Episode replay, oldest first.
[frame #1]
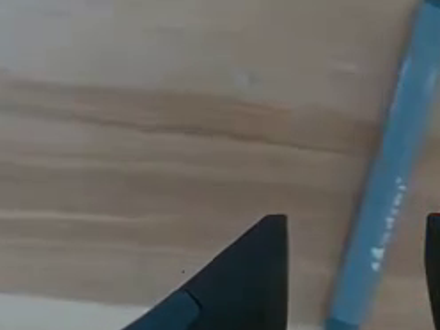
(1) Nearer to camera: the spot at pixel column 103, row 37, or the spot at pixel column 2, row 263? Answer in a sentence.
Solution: The spot at pixel column 103, row 37 is nearer.
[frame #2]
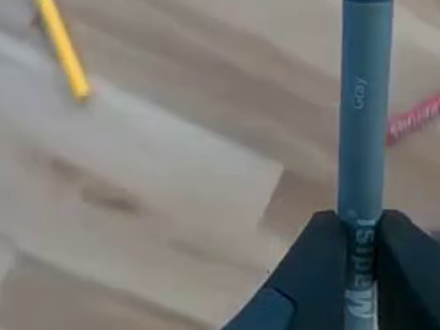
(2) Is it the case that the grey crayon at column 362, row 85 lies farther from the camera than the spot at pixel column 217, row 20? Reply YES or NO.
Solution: NO
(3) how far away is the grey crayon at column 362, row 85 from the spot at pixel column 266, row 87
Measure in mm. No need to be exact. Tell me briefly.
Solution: Best guess: 206 mm.
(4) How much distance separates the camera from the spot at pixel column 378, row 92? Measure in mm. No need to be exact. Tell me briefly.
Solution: Roughly 91 mm from the viewpoint.
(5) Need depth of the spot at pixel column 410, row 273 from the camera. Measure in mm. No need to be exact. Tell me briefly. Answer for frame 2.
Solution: Roughly 76 mm from the viewpoint.
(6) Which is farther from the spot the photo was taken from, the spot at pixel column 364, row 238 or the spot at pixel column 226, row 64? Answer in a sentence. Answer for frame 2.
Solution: The spot at pixel column 226, row 64 is further away.
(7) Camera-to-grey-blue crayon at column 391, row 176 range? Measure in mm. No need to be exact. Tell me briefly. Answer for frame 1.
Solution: Depth: 127 mm.
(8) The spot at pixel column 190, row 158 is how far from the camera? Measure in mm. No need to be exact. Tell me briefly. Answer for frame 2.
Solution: Maybe 298 mm.
